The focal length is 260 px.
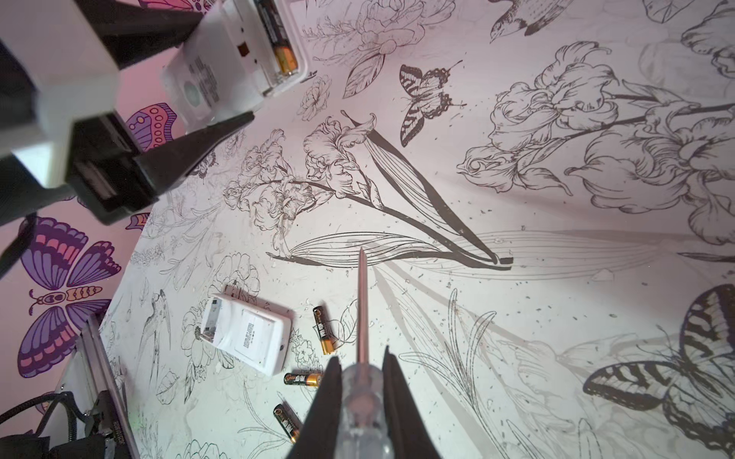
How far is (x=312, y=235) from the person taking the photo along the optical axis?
0.989 feet

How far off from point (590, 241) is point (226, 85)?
0.260 metres

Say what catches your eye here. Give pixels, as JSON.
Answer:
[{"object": "screwdriver", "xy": [361, 301]}]

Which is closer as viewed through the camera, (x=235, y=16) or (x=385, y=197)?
(x=235, y=16)

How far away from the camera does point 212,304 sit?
340mm

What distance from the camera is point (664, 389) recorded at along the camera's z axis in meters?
0.143

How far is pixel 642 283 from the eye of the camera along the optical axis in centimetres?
15.7

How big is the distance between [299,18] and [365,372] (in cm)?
51.7

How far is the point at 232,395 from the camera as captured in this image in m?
0.306

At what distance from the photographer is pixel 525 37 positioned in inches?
9.07

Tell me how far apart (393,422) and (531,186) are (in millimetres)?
199

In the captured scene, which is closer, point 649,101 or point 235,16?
point 235,16

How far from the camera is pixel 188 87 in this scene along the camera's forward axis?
0.183m

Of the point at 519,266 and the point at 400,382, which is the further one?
the point at 519,266

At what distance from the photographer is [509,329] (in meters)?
0.185

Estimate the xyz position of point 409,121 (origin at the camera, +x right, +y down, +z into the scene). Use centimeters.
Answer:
(5.1, -10.0, 27.1)

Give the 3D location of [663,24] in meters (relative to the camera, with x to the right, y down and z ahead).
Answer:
(0.213, -0.131, 0.182)

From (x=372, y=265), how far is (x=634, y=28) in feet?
0.871
